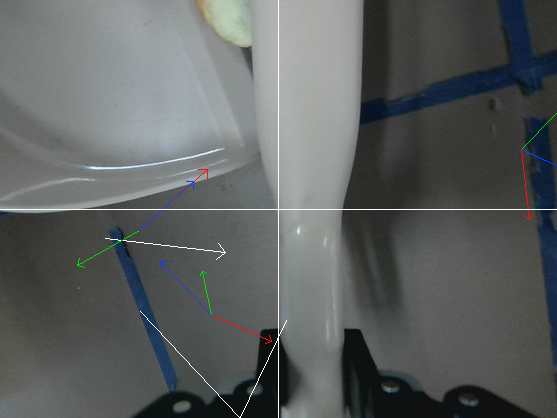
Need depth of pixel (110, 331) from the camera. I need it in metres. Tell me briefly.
Looks like 0.274 metres.
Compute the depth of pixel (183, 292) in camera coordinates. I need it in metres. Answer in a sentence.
The depth is 0.252 metres.
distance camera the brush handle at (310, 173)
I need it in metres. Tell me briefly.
0.137 metres or so.
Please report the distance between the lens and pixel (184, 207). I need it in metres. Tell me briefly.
0.236 metres from the camera.
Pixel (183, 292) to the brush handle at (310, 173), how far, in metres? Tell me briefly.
About 0.149 metres, straight-line.
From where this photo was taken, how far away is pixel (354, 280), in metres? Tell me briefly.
0.225 metres, roughly.
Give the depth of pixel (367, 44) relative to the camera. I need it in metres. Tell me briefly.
About 0.191 metres from the camera.
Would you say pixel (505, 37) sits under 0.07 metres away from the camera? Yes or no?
No
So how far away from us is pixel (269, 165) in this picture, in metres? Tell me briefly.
0.145 metres or so.
